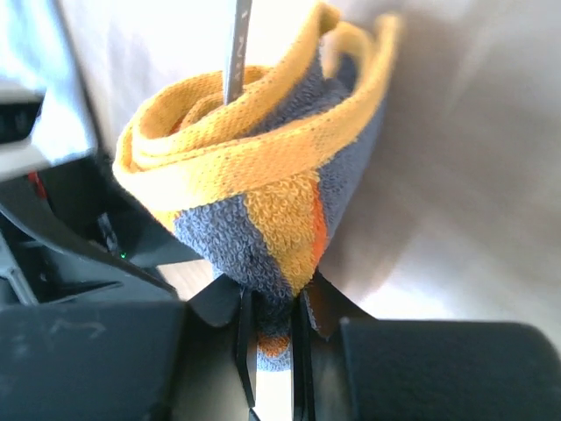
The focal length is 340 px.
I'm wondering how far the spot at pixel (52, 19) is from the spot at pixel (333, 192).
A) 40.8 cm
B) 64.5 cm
A
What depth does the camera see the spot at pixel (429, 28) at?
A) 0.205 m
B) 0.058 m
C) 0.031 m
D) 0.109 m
D
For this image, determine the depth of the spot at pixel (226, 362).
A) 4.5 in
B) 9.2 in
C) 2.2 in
C
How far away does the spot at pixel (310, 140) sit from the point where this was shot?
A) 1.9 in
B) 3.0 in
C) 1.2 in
B
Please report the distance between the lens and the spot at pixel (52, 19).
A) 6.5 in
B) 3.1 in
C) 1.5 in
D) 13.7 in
D
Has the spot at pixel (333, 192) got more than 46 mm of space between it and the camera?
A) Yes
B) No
A
